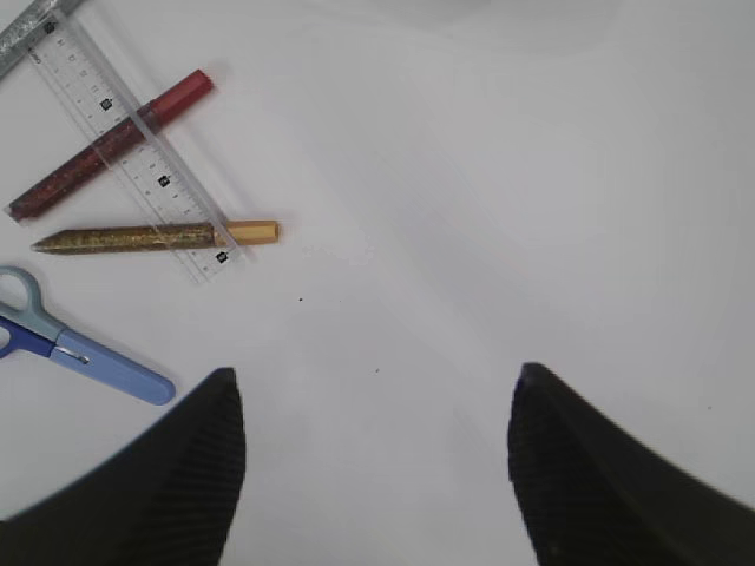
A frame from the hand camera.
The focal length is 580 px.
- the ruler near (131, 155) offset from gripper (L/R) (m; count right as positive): -0.127
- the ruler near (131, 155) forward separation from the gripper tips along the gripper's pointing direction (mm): 214
